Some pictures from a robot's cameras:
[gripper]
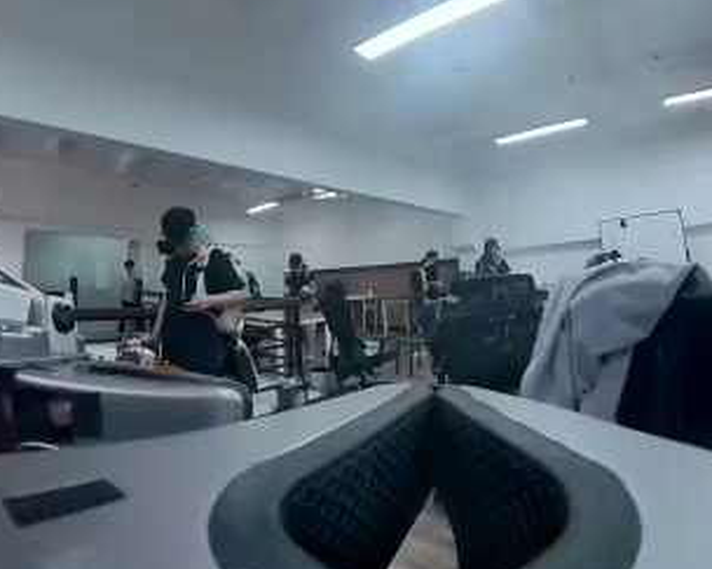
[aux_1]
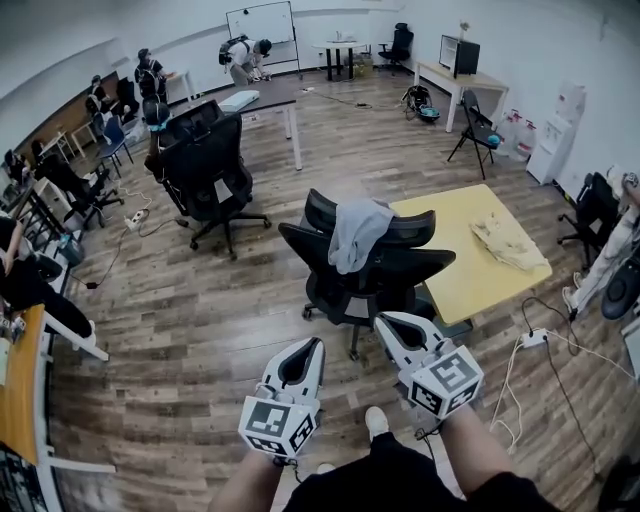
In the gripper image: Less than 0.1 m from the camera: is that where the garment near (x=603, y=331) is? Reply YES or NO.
NO

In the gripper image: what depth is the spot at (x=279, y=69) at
3.60 m

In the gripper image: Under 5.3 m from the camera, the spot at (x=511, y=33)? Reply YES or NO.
YES

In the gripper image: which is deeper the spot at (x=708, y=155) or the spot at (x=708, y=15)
the spot at (x=708, y=155)

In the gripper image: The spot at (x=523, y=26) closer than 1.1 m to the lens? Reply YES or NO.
NO

